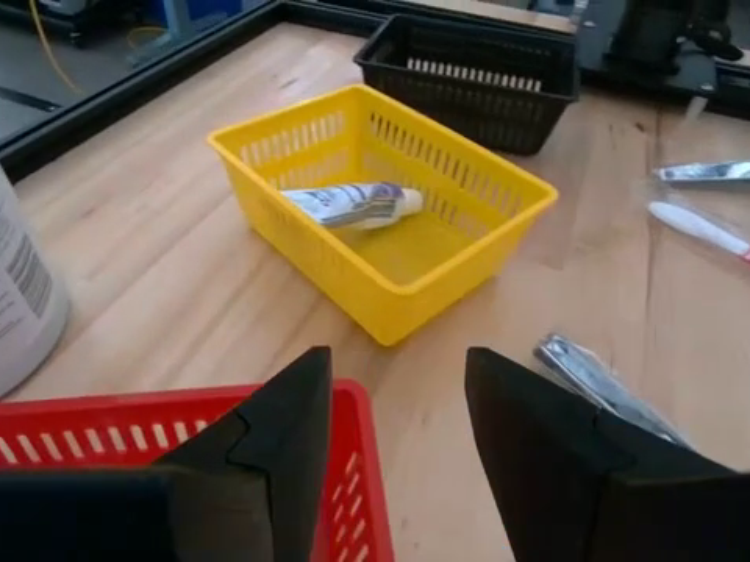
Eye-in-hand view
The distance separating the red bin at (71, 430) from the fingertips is 116 millimeters.
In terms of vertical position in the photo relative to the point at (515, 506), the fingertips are further up.
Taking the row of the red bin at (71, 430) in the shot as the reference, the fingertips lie above it.
